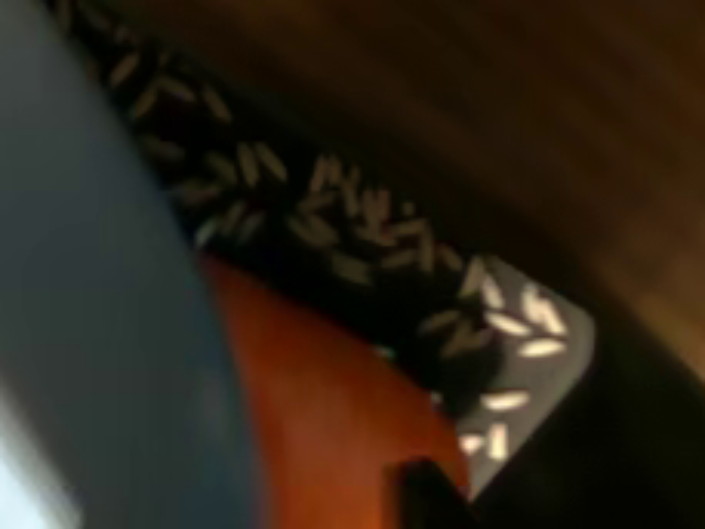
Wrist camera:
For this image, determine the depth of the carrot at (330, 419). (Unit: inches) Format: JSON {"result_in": 5.2}
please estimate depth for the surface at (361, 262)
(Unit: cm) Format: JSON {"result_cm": 14.5}
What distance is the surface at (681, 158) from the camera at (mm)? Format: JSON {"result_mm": 140}
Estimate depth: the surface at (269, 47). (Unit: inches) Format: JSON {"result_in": 5.4}
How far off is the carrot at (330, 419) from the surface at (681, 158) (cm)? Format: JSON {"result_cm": 6.0}
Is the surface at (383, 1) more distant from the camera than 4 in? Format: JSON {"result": true}
